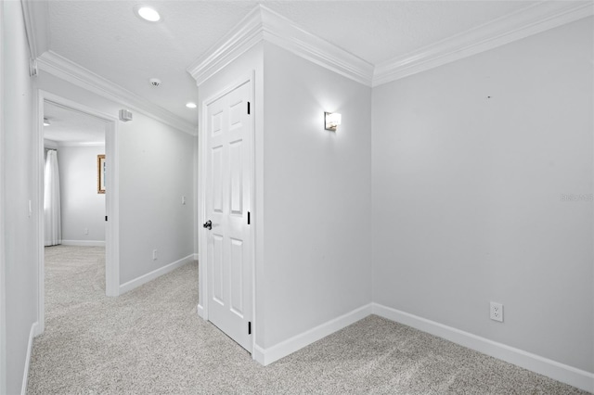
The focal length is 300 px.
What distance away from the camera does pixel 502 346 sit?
7.16 feet

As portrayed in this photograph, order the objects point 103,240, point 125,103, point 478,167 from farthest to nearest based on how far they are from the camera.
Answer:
1. point 103,240
2. point 125,103
3. point 478,167

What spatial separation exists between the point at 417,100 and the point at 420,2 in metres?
0.88

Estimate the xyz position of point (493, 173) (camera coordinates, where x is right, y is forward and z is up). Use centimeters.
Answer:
(146, 223, 18)

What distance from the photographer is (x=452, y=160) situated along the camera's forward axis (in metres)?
2.46

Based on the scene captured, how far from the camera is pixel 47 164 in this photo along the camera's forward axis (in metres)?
6.94

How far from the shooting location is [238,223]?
2395mm

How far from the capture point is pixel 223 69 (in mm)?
2582

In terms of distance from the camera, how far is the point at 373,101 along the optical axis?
3002 mm

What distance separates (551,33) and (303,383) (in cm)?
281

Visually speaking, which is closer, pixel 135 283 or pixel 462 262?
pixel 462 262

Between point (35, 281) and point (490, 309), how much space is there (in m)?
3.74

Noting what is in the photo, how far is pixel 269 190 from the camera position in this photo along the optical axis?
7.06 ft

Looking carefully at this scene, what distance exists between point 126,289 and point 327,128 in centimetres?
309

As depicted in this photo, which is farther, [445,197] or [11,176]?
[445,197]

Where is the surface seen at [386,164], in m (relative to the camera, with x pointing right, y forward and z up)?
(0.87, 2.90, 0.32)

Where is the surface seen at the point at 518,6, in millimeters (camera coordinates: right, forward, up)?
(1457, 1976, 1261)

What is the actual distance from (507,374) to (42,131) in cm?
413

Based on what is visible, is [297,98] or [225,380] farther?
[297,98]

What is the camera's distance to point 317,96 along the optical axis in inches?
97.6

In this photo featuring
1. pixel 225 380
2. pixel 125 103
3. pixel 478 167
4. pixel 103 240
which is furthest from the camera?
pixel 103 240

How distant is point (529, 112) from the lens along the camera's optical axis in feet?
6.80

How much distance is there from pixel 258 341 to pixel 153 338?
0.97 metres
